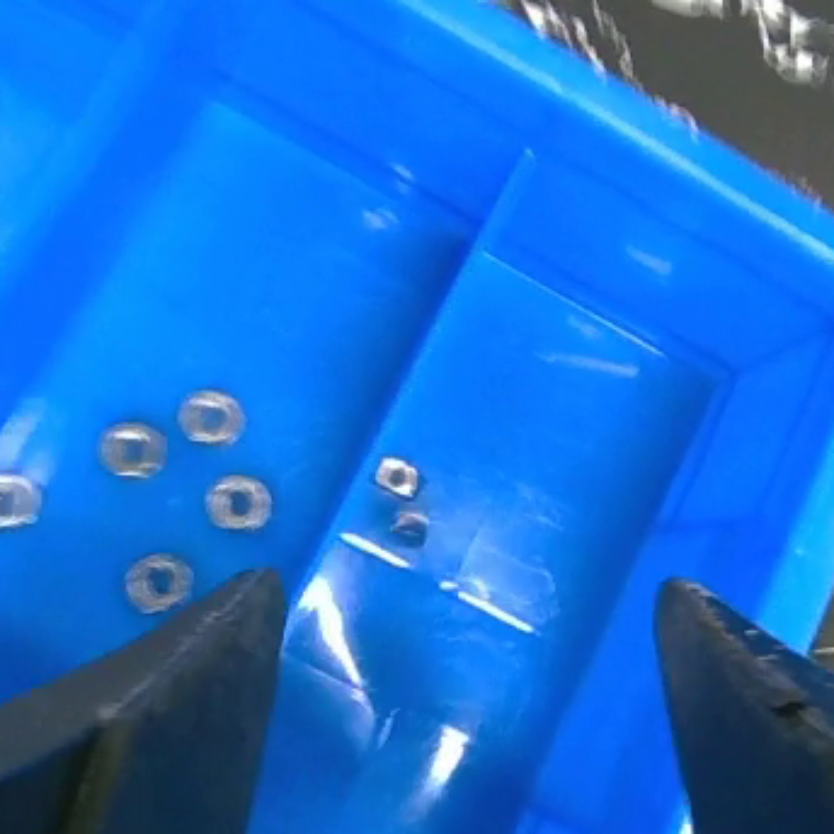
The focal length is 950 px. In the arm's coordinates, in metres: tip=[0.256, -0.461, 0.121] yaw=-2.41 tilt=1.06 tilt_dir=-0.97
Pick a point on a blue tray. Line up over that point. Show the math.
Blue tray: at (806, 379)
Where the gripper would land: (383, 624)
Offset right in the image ≈ 0.089 m
Offset up in the image ≈ 0.056 m
Image right, in the arm's axes = (cos(yaw), sin(yaw)) = (cos(-2.41), sin(-2.41)) = (-0.744, -0.668)
Image up, in the arm's axes = (-sin(yaw), cos(yaw)) = (0.668, -0.744)
Move = offset right * image right + offset up * image up = 0.089 * (-0.744, -0.668) + 0.056 * (0.668, -0.744) = (-0.029, -0.101) m
New position = tip + move = (0.256, -0.461) + (-0.029, -0.101) = (0.227, -0.562) m
Distance to move = sqrt((-0.029)^2 + (-0.101)^2) = 0.105 m
Lined up before moving (within 0.02 m)? 0.105 >= 0.02, so no
